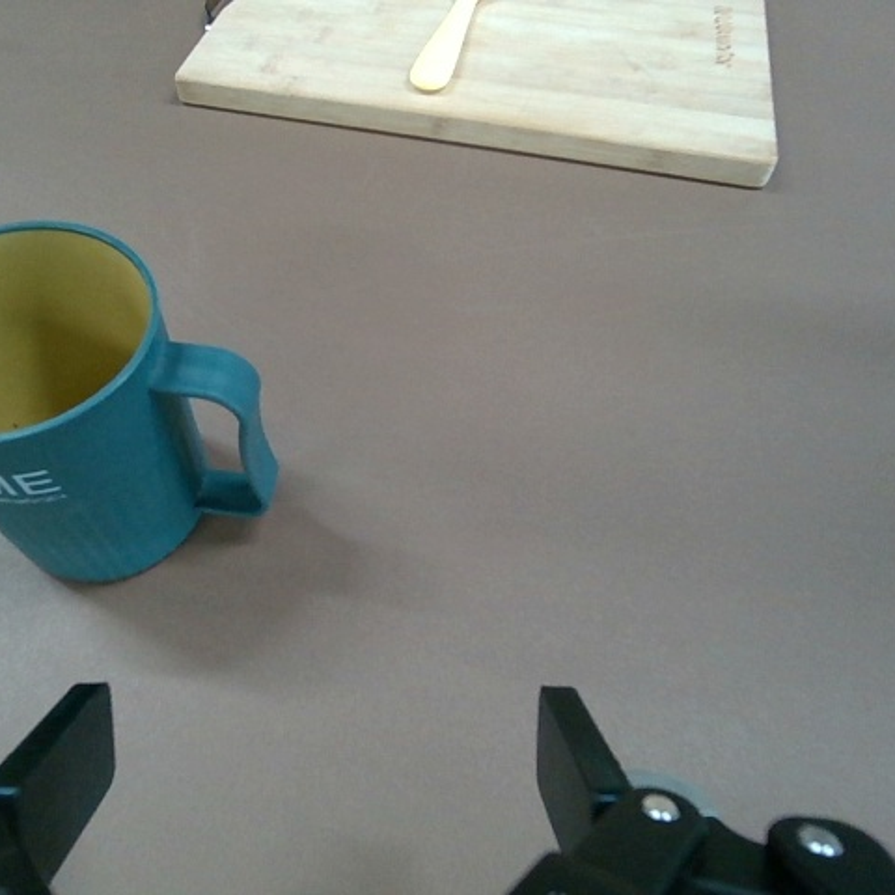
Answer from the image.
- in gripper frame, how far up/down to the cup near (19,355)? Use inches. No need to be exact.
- up: 4 in
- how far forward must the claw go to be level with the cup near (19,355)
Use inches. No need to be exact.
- 4 in
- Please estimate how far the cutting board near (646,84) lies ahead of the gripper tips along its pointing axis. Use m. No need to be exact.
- 0.26 m
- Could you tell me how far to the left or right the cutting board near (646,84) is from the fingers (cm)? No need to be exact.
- right: 16 cm
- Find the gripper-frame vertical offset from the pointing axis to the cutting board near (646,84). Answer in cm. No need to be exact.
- up: 25 cm
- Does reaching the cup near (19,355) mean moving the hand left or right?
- left
